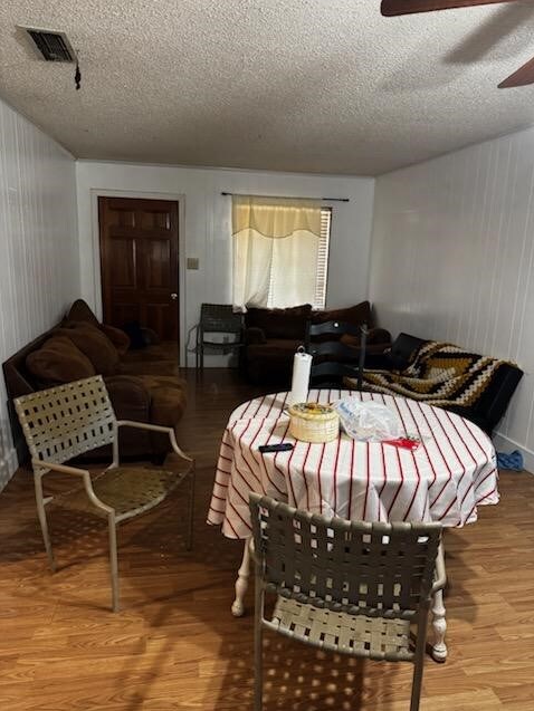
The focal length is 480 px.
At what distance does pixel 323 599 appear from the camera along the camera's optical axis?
4.04ft

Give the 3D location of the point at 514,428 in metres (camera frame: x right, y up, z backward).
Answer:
(1.80, -0.53, -3.50)

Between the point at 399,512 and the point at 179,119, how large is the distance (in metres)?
3.08

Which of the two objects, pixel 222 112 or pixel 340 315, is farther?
pixel 340 315

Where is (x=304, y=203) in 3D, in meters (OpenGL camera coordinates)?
(0.44, 1.78, -5.67)

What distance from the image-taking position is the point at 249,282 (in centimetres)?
574

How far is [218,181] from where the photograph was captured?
5.50m

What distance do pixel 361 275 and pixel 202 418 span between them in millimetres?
3036

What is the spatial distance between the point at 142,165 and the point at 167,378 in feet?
9.22

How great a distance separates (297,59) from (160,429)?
6.23 feet

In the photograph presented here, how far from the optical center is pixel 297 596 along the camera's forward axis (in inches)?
49.5

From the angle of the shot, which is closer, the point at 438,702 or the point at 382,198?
the point at 438,702

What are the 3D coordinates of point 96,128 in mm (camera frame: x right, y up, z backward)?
(-1336, 1778, -3785)

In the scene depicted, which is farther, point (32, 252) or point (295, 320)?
point (295, 320)

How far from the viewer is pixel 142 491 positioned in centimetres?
213

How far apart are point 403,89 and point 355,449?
2.11 m

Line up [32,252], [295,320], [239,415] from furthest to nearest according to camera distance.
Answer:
[295,320] → [32,252] → [239,415]

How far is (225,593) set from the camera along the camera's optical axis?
2.08 m

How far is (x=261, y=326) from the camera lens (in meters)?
5.57

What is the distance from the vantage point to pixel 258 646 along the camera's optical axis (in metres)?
1.35

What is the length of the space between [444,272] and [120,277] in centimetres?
351

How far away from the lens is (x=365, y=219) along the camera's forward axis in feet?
19.6

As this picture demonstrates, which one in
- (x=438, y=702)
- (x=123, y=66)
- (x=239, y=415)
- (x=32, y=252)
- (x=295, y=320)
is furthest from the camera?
(x=295, y=320)
